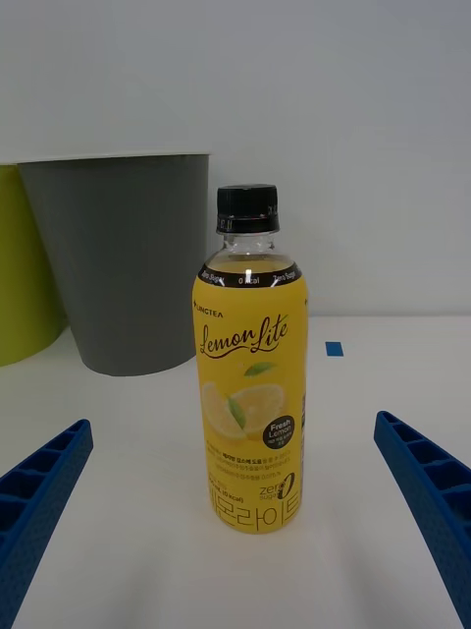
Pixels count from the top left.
Prompt: Measured side to side, is the bottle larger than 0.1 metres?
(1) No (2) Yes
Response: 1

Prompt: Which is nearest the camera out of the bottle and the gray bin?
(1) the bottle (2) the gray bin
Response: 1

Prompt: Between the bottle @ (250, 313) and the gray bin @ (125, 258), what's the distance?
(1) 0.421 metres (2) 0.225 metres
Response: 2

